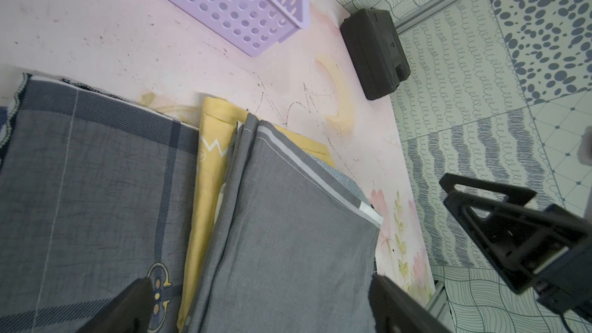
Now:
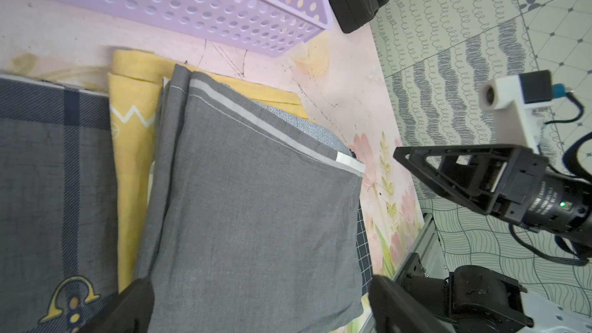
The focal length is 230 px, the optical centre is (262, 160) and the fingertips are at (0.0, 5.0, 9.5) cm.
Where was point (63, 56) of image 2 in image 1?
[170, 96]
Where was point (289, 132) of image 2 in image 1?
[325, 178]
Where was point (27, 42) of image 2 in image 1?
[151, 84]
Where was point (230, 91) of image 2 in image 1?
[285, 138]
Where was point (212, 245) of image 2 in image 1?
[259, 260]
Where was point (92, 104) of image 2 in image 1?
[186, 133]
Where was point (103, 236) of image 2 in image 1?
[179, 235]
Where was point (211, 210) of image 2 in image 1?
[261, 231]
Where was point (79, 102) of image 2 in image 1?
[179, 131]
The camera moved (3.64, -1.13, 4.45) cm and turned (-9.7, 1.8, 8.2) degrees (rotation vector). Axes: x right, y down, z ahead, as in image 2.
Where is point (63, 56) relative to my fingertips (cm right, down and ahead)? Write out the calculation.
In image 1: (170, 96)
Lens distortion: small
With the camera's turn undone = (170, 96) rotated by (9.7, -1.8, -8.2) degrees = (144, 66)
Parallax in x = 144 - 63 = 81 px
Pixels from centre = 144 - 262 = -118 px
Depth = (focal length * move right - pixels from centre * move ahead) / parallax = (230 * 3.64 - (-118) * 4.45) / 81 = (837.2 - (-525.1)) / 81 = 1362.3 / 81 = 16.8 cm
Right of the camera: about -14.5 cm
Down from the camera: about -7.2 cm
From the fingertips = (right, down, depth) - fingertips = (-14.5, -7.2, 16.8) - (0.0, 5.0, 9.5) = (-14.5, -12.2, 7.3) cm
Between the fingers? no
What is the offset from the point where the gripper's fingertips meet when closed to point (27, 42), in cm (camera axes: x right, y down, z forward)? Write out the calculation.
In image 1: (151, 84)
Lens distortion: small
With the camera's turn undone = (151, 84) rotated by (9.7, -1.8, -8.2) degrees = (120, 55)
Parallax in x = 120 - 27 = 93 px
Pixels from centre = 120 - 262 = -142 px
Depth = (focal length * move right - pixels from centre * move ahead) / parallax = (230 * 3.64 - (-142) * 4.45) / 93 = (837.2 - (-631.9)) / 93 = 1469.1 / 93 = 15.8 cm
Right of the camera: about -16.2 cm
Down from the camera: about -7.6 cm
From the fingertips = (right, down, depth) - fingertips = (-16.2, -7.6, 15.8) - (0.0, 5.0, 9.5) = (-16.2, -12.6, 6.3) cm
Between the fingers? no
